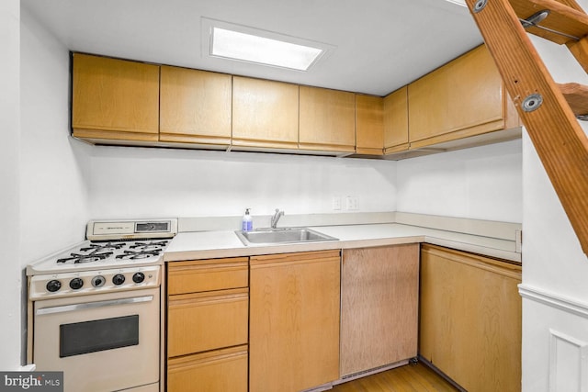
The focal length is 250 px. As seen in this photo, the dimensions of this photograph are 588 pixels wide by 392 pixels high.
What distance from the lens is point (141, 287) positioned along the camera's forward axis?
125cm

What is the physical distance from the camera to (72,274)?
1158 mm

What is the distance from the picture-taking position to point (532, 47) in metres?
0.51

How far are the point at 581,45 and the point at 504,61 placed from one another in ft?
0.98

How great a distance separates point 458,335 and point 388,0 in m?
1.87

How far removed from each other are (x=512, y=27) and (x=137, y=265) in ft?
5.29

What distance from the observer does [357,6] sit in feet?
3.83

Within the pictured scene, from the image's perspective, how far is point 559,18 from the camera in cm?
60

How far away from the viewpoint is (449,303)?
1.58 metres

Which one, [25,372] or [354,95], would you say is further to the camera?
[354,95]

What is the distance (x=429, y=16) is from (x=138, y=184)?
81.9 inches

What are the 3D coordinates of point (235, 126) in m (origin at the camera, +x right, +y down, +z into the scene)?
(-0.42, -0.50, 1.78)

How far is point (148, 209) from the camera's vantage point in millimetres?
1862

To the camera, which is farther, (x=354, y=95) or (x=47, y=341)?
(x=354, y=95)

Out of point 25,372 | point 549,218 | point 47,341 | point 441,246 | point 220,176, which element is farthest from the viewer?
point 220,176

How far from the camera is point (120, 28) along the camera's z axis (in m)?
1.31

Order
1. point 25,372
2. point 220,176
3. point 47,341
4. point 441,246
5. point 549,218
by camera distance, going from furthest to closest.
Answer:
point 220,176, point 441,246, point 47,341, point 549,218, point 25,372

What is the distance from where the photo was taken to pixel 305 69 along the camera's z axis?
1728mm

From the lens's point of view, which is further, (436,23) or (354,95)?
(354,95)

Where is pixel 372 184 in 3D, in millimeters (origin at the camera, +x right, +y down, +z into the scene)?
(778, -118, 2467)

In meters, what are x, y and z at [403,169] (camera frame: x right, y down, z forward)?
(1.09, -0.26, 2.47)

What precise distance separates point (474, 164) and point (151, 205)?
2.41 m

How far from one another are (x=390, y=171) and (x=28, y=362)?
2781mm
